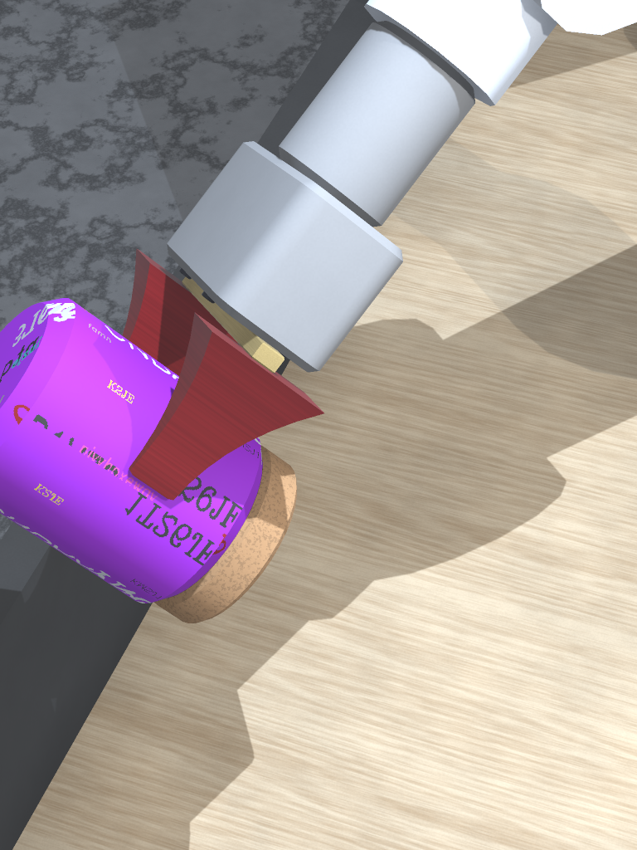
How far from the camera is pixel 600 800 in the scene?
2.886 feet

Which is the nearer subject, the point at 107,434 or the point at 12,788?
the point at 107,434

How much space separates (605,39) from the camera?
1.248m

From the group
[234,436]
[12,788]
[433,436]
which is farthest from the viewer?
[433,436]

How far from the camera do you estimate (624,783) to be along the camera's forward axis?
88.5 cm

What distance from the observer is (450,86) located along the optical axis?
0.658m

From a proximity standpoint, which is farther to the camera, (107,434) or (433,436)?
(433,436)

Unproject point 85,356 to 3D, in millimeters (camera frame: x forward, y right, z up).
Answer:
(648, -72, 21)

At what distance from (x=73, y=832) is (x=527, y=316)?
0.373 m

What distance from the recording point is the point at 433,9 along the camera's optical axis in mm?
649

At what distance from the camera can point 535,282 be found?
3.618 feet

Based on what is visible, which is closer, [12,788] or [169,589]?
[169,589]

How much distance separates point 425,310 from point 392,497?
0.132 m

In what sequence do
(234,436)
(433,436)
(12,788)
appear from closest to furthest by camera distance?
(234,436), (12,788), (433,436)

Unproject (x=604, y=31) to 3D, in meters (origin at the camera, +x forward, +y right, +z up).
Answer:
(0.668, 0.092, 0.126)

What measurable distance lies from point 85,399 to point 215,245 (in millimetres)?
67

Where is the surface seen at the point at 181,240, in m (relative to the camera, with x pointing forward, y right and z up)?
(0.698, -0.046, 0.062)

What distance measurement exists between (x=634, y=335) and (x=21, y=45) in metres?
1.377

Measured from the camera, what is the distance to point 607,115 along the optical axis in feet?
3.929

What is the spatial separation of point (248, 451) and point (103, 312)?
133.8 centimetres

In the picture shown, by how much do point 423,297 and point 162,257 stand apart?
3.210ft

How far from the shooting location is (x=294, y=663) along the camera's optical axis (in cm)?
93.6

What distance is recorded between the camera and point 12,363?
2.159 feet
